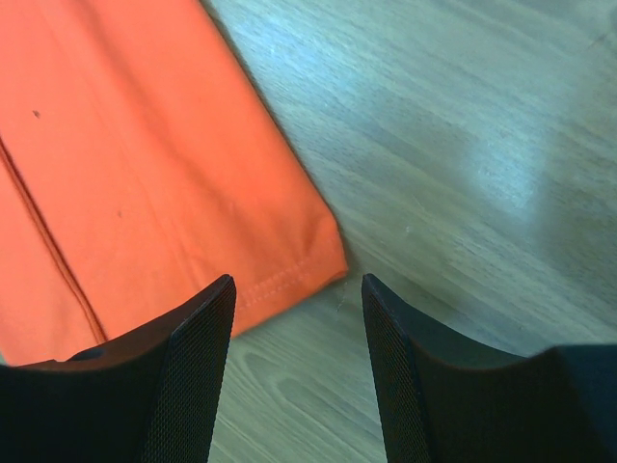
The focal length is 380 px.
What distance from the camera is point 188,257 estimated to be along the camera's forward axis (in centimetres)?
20.8

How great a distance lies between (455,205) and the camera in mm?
163

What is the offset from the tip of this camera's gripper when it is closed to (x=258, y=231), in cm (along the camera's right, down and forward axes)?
(-2.1, -2.1, 4.3)

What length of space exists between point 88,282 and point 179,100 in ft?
0.412

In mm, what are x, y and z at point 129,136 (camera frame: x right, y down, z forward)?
(-97, -53, 204)

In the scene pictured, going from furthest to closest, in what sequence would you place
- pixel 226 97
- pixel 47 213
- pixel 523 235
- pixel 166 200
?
1. pixel 47 213
2. pixel 166 200
3. pixel 226 97
4. pixel 523 235

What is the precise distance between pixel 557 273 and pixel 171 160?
188mm

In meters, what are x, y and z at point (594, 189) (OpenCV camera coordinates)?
(0.110, -0.017, 0.146)

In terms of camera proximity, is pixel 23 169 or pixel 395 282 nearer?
pixel 395 282

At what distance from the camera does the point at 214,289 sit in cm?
12.8

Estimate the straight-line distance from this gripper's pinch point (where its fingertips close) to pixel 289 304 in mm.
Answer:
46

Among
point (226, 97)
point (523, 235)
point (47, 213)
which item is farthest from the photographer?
point (47, 213)

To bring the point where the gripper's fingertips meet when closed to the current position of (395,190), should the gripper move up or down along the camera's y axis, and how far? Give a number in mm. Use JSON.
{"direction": "up", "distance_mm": 39}

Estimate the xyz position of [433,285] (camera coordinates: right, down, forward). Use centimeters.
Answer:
(5.5, 2.3, 17.1)

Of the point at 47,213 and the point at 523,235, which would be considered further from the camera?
the point at 47,213

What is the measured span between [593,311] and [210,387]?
0.150 meters

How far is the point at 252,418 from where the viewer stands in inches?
8.48

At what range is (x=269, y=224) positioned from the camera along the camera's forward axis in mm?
189

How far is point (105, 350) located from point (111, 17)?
186 mm

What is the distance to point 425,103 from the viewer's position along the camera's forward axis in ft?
0.523

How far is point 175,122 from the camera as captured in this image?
194 millimetres

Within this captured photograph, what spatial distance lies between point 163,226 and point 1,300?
157mm

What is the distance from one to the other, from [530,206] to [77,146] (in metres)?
0.235

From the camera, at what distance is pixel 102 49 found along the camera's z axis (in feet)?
0.650

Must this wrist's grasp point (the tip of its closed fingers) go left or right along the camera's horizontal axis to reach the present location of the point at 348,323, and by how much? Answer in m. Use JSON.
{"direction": "right", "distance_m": 0.024}

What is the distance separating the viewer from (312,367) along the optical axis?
0.647 feet
